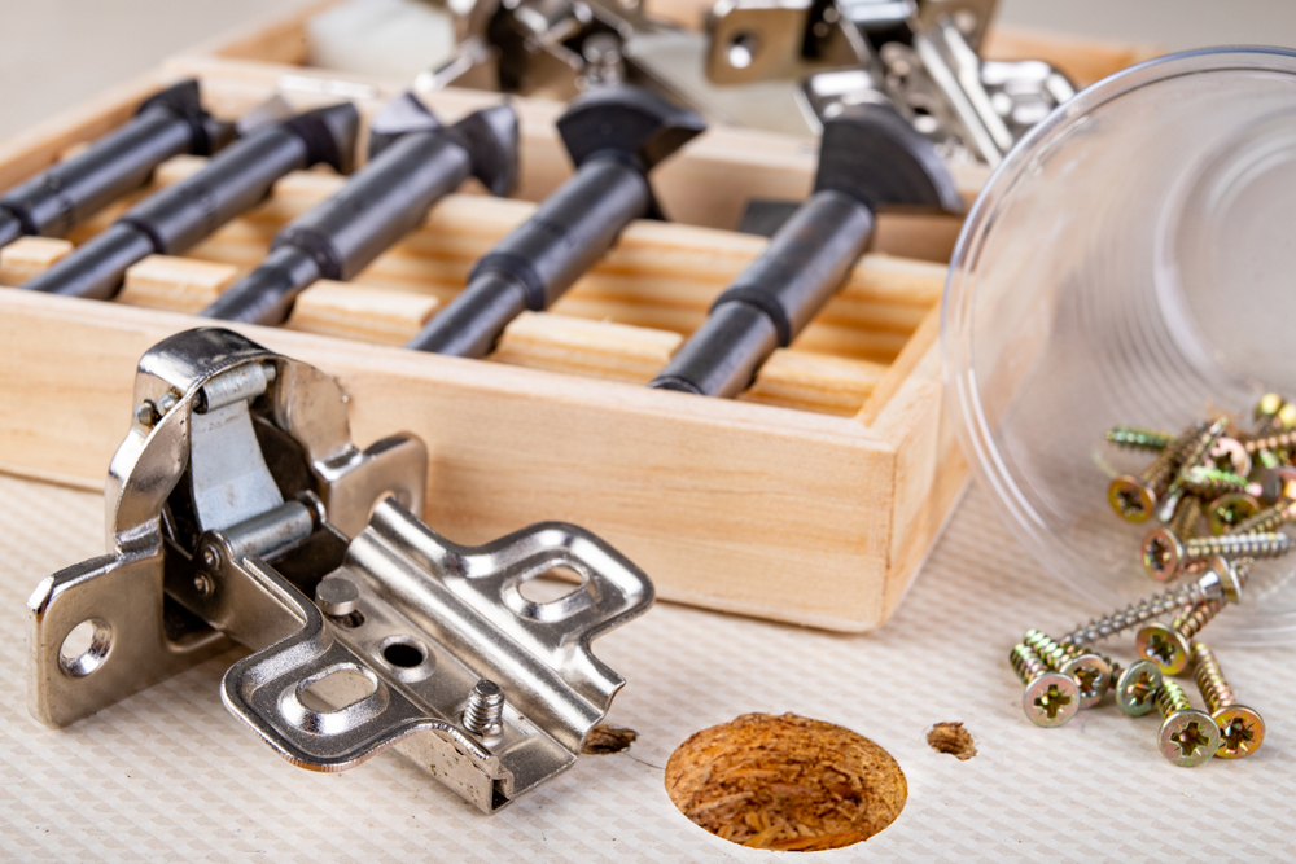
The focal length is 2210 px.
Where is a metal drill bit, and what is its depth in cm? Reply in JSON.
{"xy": [205, 201], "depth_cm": 39.5}
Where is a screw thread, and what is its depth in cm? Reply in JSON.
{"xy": [1138, 613], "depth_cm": 32.5}
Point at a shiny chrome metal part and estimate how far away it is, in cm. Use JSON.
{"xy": [324, 588], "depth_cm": 30.0}
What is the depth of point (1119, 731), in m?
0.311
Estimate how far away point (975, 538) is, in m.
0.359
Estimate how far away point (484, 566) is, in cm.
30.8
